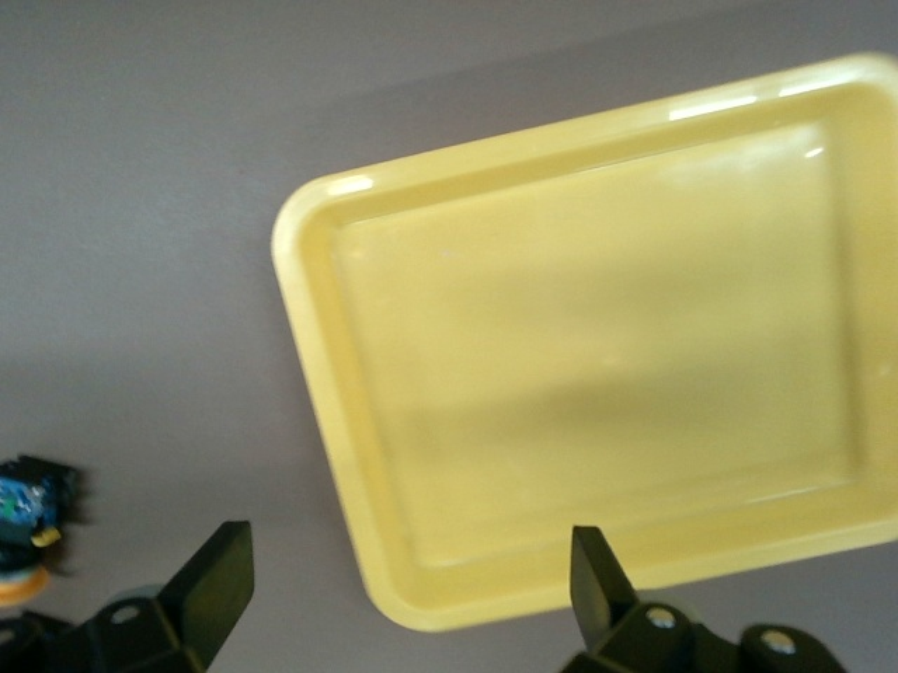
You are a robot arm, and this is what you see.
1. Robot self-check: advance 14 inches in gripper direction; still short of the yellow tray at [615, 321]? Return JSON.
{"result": false}
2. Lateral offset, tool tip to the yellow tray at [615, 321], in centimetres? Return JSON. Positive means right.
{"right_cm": 10.6}
